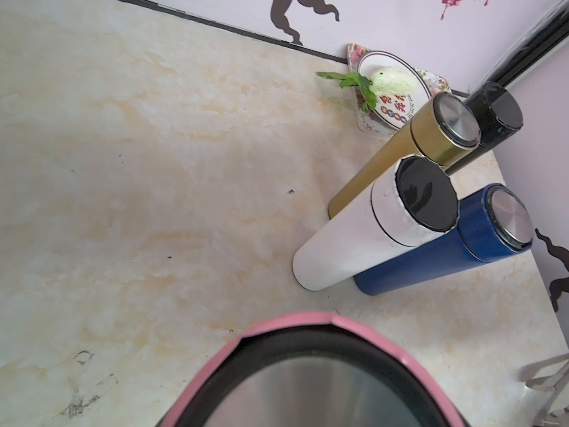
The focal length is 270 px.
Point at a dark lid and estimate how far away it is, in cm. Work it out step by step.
Position in the image: (428, 195)
Edges: (410, 157), (444, 231)
Size in the image = √((444 − 410)² + (231 − 157)²) = 81 px
Real size ≈ 5.9 cm
Distance = focal length × real size ÷ size in the image = 270 × 5.9 ÷ 81 = 19.7 cm
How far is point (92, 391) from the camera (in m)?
0.27
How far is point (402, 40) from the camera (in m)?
0.61
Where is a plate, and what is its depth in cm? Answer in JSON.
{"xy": [395, 108], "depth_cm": 58.1}
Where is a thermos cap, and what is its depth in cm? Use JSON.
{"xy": [507, 210], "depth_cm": 24.1}
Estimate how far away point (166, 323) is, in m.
0.31
